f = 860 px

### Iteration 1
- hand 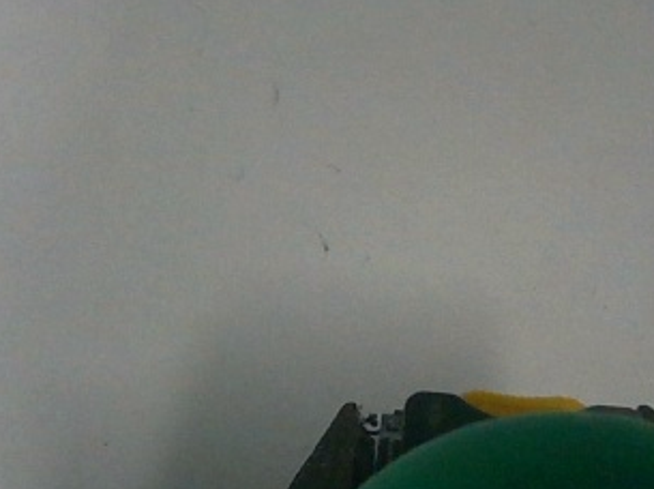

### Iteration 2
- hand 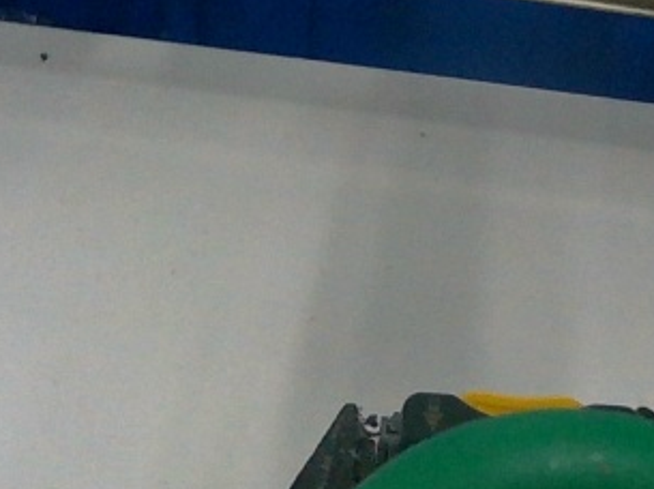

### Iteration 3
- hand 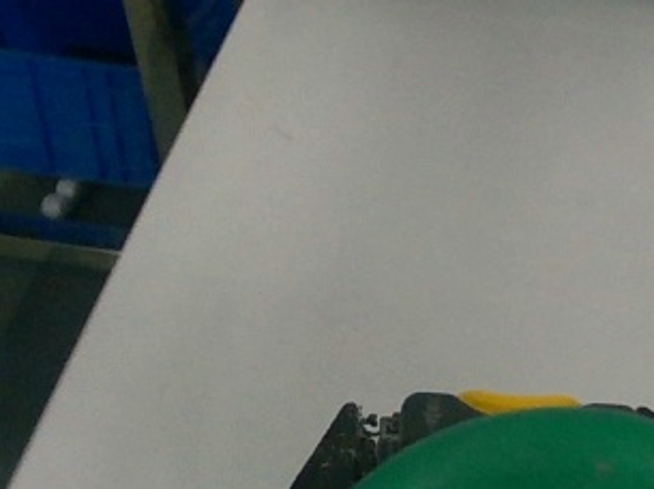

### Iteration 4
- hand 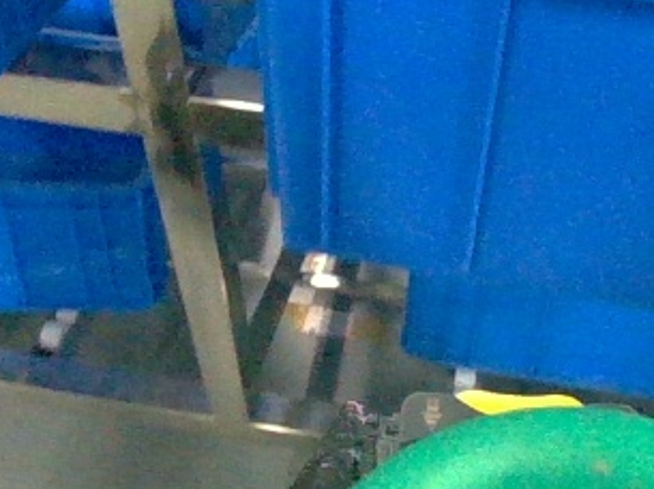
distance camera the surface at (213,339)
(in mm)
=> 773 mm.
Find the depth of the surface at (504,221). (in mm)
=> 373 mm.
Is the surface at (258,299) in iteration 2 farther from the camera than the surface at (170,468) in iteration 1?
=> Yes.
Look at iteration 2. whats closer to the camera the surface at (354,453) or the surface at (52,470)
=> The surface at (354,453).
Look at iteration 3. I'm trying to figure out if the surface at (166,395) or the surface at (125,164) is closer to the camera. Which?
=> The surface at (166,395).
